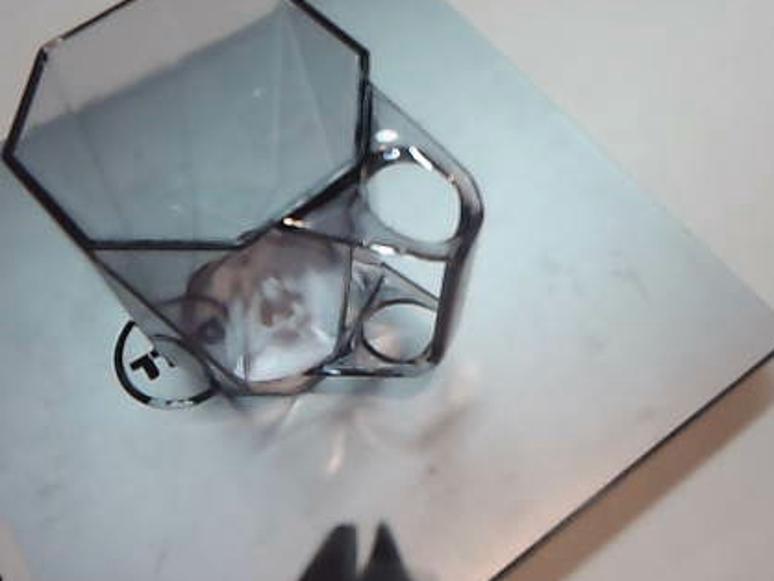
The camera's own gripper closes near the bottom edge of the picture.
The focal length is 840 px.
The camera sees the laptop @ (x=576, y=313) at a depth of twenty-seven centimetres.
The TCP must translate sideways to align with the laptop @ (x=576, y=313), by five centimetres right.
